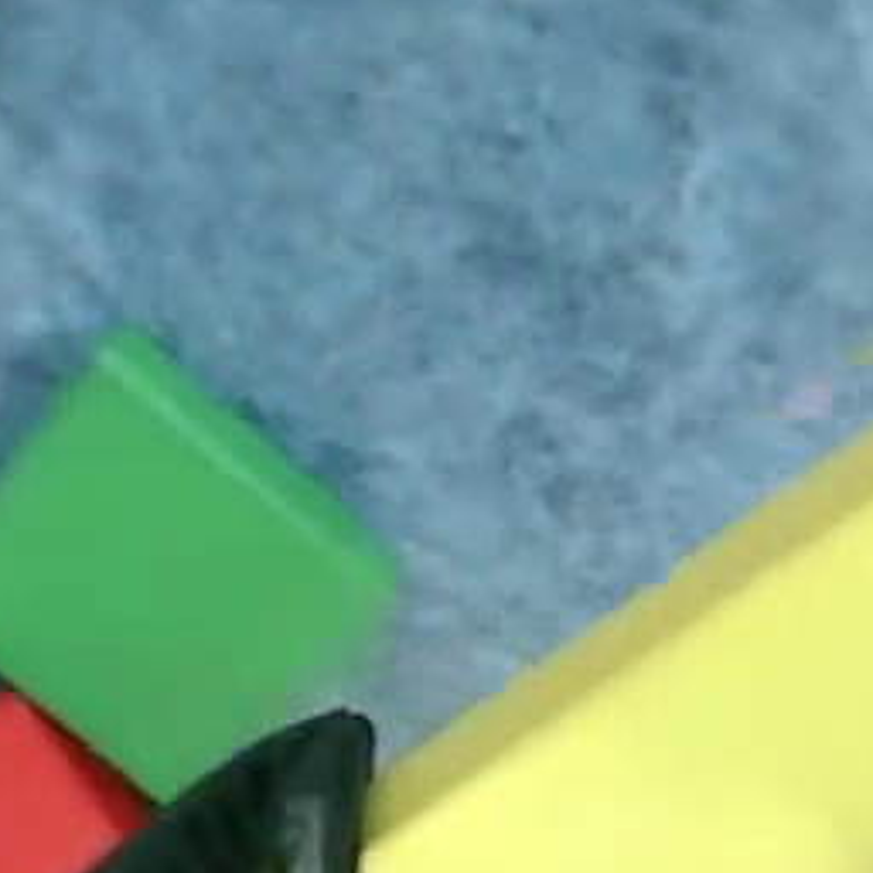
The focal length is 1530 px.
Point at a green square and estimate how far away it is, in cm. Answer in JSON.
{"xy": [151, 574], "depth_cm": 14.9}
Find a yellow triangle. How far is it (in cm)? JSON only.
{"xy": [728, 847], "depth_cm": 10.9}
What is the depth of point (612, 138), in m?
0.14
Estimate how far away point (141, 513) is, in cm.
14.7
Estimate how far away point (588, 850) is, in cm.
10.9
